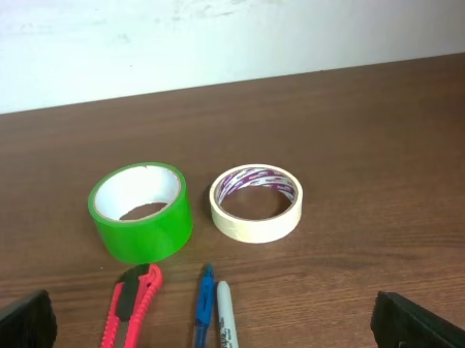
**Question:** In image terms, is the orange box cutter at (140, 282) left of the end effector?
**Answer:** Yes

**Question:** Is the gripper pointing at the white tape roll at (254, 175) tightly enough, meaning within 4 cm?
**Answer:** No

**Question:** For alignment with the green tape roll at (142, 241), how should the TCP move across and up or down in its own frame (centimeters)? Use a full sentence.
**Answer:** The in-plane displacement from the gripper axis to the green tape roll at (142, 241) amounts to 6.4 cm to the left and 9.1 cm down.

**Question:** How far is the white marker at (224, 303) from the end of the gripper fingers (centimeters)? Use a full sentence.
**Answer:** Measured at the fingertips, my distance to the white marker at (224, 303) is 17.1 cm.

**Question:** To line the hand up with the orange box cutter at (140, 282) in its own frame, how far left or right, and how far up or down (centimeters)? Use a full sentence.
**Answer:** The sideways and vertical offset from the gripper's axis to the orange box cutter at (140, 282) is 6.4 cm to the left and 11.7 cm down.

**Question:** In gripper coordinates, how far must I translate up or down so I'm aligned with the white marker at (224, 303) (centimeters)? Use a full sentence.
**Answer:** In the gripper frame, the vertical correction needed to align with the white marker at (224, 303) is 11.8 cm down.

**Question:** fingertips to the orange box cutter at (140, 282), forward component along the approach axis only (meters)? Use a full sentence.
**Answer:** In the gripper's forward direction, the gap from the tips to the orange box cutter at (140, 282) measures 0.146 m.

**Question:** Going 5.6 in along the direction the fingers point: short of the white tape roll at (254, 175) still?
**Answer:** Yes

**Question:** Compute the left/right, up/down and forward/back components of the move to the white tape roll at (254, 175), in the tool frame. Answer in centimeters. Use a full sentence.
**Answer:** Measured from the fingertips in the gripper's own frame, the white tape roll at (254, 175) lies 4.0 cm to the right, 7.1 cm down and 26.5 cm forward.

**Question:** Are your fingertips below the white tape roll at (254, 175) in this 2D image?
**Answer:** Yes.

